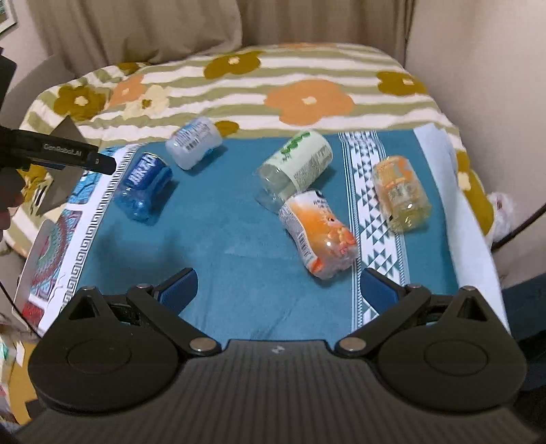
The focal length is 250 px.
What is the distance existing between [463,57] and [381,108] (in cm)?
44.9

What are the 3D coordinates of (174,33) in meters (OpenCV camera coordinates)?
(-0.575, -0.994, 1.100)

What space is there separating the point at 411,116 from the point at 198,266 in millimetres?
715

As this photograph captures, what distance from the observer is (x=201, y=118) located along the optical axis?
37.2 cm

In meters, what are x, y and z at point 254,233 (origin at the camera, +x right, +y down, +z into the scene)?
(-0.028, 0.029, 0.319)

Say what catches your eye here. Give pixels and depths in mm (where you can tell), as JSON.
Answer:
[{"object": "patterned mat", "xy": [51, 256]}, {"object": "orange cup", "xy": [319, 234], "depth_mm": 246}, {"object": "teal cloth", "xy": [221, 239], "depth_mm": 319}, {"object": "yellow cup", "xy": [401, 193], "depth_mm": 267}]

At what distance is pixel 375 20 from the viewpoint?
102.9 centimetres

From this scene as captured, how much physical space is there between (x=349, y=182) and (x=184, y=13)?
133.3cm

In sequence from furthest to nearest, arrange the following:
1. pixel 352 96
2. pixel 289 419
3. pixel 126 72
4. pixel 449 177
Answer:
1. pixel 126 72
2. pixel 352 96
3. pixel 449 177
4. pixel 289 419

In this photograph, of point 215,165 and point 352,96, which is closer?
point 215,165

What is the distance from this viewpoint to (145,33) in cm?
110.4

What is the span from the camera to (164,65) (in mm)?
1097

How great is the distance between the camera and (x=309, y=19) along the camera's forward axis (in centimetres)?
107.8

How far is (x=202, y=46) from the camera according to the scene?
3.859 ft

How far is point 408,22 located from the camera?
0.918m

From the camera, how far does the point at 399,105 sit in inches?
28.28

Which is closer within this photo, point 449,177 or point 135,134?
point 449,177

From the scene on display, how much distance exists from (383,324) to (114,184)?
18.88 inches
